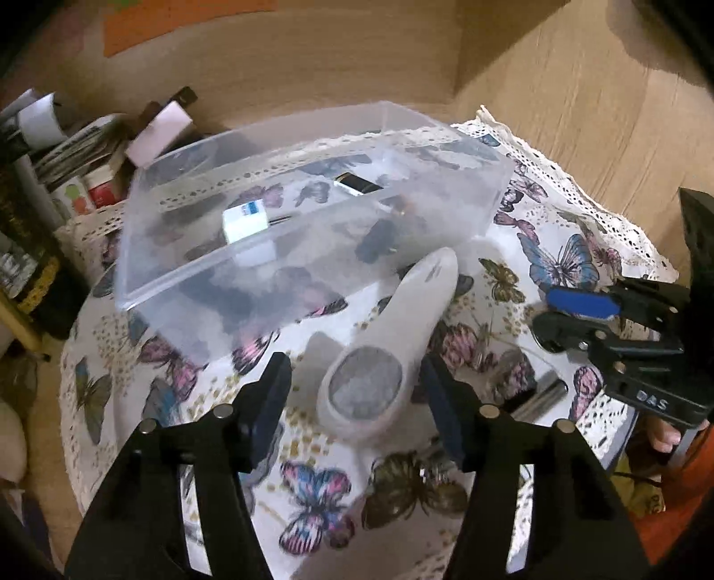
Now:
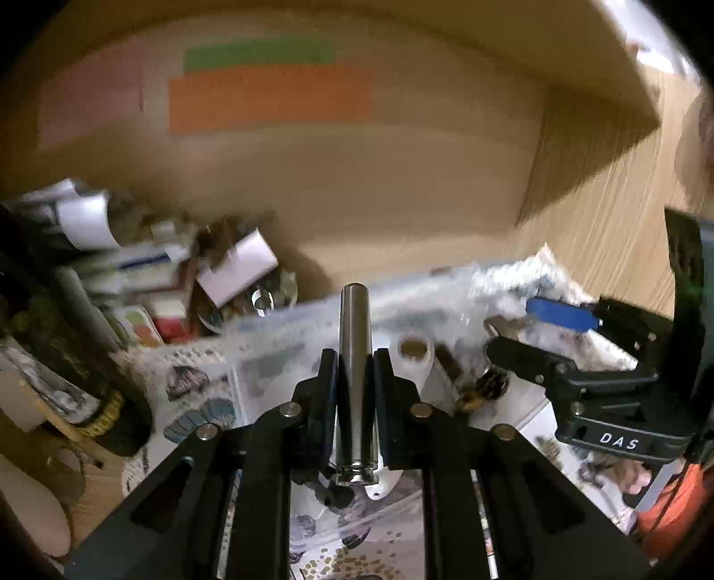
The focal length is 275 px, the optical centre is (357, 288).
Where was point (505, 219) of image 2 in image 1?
[441, 88]
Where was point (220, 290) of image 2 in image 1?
[144, 155]
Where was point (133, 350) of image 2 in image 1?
[71, 222]
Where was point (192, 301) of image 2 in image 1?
[121, 170]
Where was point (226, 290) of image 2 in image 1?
[150, 155]
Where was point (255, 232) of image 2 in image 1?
[174, 103]
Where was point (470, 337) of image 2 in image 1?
[397, 173]
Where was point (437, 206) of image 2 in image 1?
[357, 72]
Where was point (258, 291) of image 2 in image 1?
hidden
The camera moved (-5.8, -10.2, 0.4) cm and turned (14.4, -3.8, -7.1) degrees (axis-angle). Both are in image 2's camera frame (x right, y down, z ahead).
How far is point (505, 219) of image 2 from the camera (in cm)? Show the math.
In image 1: (441, 88)
Lens distortion: too large to triangulate
Depth by eye ≈ 42.8 cm
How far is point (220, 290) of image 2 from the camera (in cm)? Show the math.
In image 1: (144, 155)
Lens distortion: too large to triangulate
Depth by eye ≈ 22.3 cm
